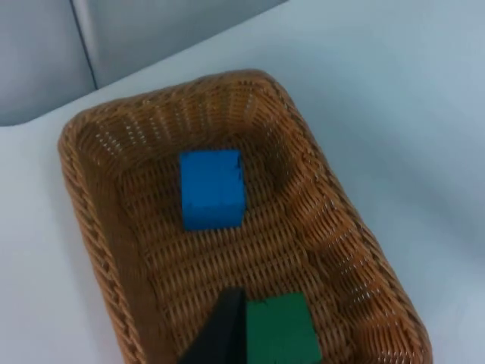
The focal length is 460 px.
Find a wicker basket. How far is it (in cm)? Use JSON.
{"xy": [304, 239], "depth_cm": 40.0}
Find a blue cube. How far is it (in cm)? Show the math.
Position in the image: (211, 174)
Opposite edges: (210, 151), (215, 228)
Apparent size = √((215 - 210)² + (228 - 151)²) = 77 px
True size ≈ 6.7 cm
Distance = focal length · true size / apparent size = 460 · 6.7 / 77 = 40.0 cm
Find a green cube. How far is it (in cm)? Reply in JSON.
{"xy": [282, 337], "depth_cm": 31.6}
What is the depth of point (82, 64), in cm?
46.6
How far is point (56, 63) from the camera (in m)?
0.44
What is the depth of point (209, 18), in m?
0.53
